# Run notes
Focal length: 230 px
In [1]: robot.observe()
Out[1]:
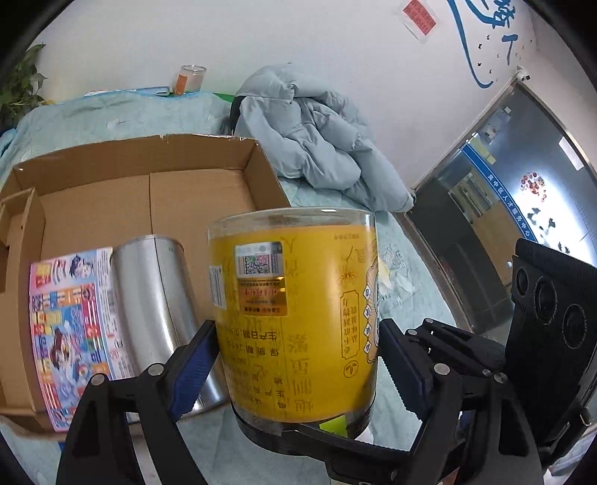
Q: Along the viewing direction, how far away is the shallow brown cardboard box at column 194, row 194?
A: 0.351 metres
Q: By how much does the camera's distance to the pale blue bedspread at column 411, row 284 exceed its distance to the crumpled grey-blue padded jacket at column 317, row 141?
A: 0.074 metres
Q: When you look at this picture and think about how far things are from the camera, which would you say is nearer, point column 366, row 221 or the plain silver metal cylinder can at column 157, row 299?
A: point column 366, row 221
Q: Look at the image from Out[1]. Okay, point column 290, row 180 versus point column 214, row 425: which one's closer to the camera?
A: point column 214, row 425
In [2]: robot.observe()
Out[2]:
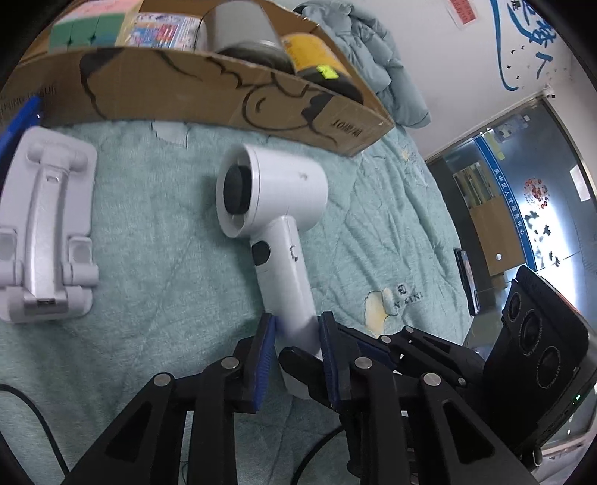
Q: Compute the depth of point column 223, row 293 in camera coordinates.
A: 0.140 metres
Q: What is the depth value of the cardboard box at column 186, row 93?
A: 0.128 metres
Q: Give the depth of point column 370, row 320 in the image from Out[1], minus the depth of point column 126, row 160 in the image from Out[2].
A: -0.029 metres
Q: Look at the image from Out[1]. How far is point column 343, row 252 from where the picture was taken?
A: 0.084 metres
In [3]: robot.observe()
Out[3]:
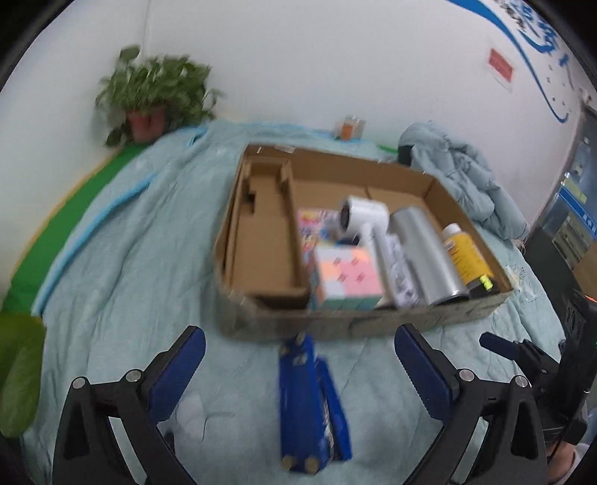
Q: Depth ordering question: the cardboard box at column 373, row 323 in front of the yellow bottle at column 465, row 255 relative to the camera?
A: yep
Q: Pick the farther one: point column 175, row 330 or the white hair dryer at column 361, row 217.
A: the white hair dryer at column 361, row 217
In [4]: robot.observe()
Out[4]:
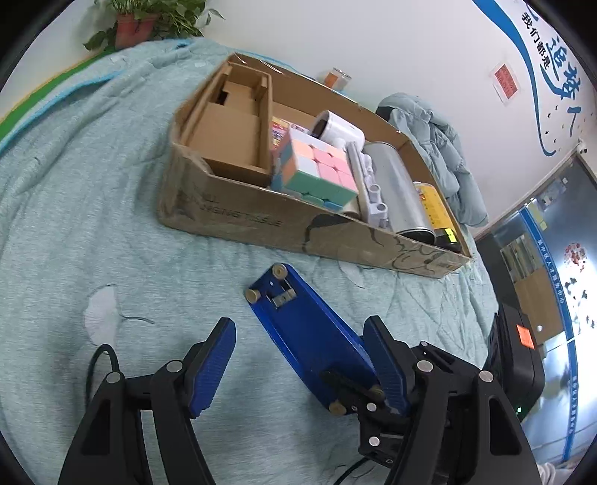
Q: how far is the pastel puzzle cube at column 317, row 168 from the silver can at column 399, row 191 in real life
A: 0.149 metres
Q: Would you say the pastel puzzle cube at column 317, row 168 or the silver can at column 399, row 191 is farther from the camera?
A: the silver can
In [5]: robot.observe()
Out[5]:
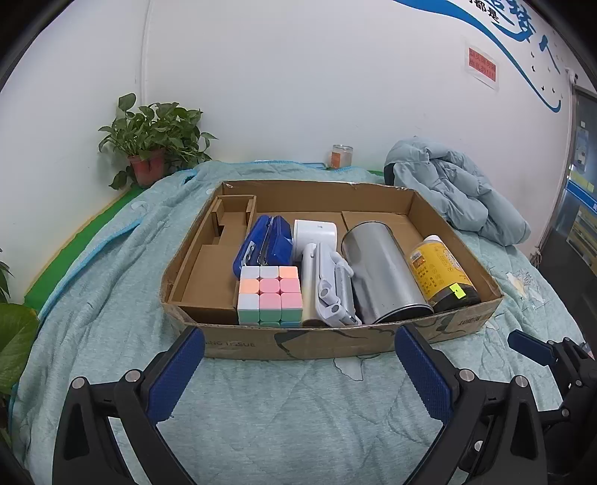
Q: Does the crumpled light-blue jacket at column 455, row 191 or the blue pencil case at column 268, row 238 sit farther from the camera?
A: the crumpled light-blue jacket
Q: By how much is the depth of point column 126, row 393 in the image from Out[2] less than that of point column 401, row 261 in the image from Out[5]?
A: 0.191 metres
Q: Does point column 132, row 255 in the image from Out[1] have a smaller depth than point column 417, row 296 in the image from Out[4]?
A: yep
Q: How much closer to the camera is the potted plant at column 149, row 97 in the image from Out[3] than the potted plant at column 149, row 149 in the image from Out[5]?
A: 0.187 metres
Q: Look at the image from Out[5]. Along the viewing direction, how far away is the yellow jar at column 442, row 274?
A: 0.258 metres
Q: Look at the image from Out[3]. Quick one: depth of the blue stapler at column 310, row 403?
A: 0.169 metres
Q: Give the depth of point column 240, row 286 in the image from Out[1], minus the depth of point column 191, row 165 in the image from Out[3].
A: -0.417 metres
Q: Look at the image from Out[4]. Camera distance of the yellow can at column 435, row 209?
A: 0.298 metres
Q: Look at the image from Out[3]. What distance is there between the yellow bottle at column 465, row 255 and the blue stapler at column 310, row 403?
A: 0.296 metres
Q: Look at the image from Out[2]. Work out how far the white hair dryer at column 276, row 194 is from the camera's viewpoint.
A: 0.124 metres
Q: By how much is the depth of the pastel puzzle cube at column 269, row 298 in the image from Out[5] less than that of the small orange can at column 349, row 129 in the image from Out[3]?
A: 0.605 metres
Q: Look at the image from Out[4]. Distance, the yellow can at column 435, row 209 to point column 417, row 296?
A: 0.136 metres
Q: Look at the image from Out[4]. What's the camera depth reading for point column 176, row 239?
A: 0.187 metres
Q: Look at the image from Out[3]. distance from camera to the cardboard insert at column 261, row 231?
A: 0.297 metres
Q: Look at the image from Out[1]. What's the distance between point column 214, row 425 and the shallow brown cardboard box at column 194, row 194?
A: 0.349 metres
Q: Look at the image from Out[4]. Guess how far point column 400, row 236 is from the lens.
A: 0.232 metres
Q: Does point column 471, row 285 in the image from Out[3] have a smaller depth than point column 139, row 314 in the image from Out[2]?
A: nope
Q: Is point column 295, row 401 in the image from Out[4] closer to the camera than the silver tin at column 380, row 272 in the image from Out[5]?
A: yep
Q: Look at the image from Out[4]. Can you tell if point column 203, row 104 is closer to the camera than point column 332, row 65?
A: yep
